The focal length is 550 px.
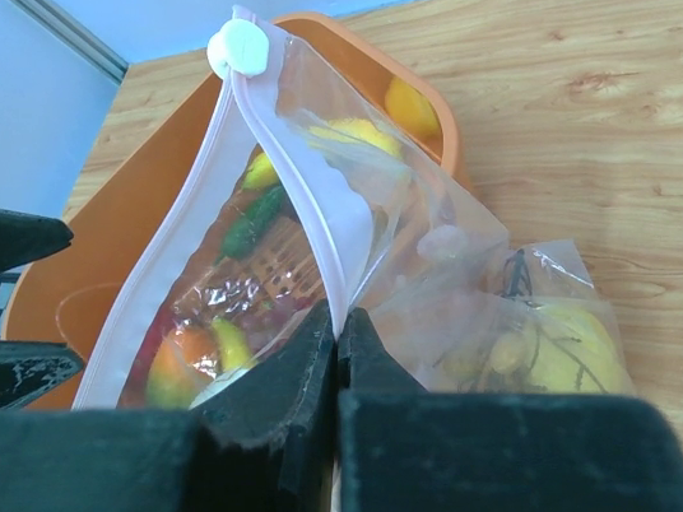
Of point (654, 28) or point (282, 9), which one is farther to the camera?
point (282, 9)

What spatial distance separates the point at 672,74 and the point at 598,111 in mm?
64

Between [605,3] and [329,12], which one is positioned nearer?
[605,3]

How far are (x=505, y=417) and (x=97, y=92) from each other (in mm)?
1040

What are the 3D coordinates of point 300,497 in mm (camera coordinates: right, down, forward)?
(-5, 30, 68)

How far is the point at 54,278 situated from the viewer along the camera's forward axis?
503 millimetres

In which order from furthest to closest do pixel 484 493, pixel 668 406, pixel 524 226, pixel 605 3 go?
pixel 605 3 → pixel 524 226 → pixel 668 406 → pixel 484 493

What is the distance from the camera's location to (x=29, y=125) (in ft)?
2.779

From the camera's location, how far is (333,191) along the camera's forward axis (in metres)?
0.144

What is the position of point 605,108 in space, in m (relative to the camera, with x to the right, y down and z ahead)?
(0.228, -0.127, 0.458)

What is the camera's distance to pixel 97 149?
2.852 ft

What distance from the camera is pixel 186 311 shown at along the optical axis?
197mm

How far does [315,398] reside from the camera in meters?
0.085

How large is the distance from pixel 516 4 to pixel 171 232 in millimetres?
515

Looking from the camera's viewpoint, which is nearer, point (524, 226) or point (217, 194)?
point (217, 194)

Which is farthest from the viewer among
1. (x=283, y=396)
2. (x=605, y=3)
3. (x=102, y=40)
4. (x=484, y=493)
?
(x=102, y=40)

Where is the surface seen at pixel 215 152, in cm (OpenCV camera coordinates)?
(-3.6, -3.0, 16.1)

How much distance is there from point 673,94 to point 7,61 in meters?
0.872

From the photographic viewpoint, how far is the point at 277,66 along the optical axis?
6.23 inches

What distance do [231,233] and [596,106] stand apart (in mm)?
402

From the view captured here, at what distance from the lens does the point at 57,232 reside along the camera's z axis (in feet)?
0.905

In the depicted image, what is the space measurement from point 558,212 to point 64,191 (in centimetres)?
77.5

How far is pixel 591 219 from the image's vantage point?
0.427m
